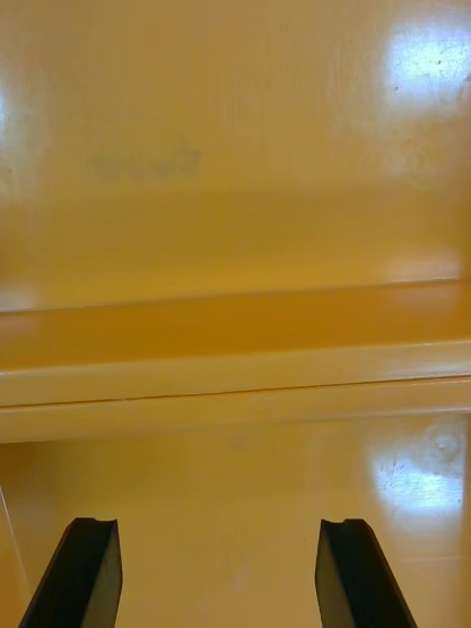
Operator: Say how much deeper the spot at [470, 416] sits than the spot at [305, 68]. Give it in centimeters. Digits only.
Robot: 5.7
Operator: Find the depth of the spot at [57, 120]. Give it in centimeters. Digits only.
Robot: 19.6
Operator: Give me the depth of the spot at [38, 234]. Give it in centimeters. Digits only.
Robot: 21.1
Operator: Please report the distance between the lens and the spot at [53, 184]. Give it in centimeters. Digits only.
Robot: 20.4
